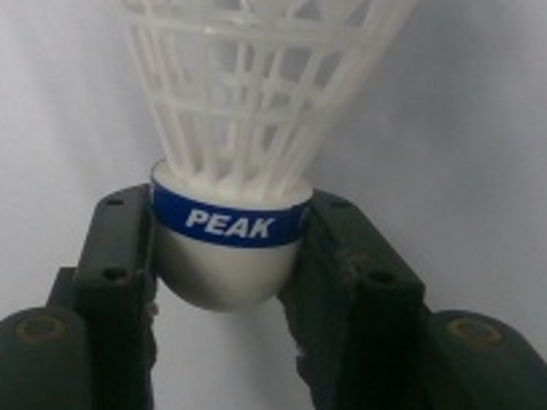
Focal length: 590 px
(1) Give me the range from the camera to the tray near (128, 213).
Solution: I'd need a view that shows the tray, and this one doesn't.
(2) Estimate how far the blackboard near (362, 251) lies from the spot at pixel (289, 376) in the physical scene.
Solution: I don't see the blackboard anywhere in the frame.
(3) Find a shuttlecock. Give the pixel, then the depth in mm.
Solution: (241, 87), 65 mm
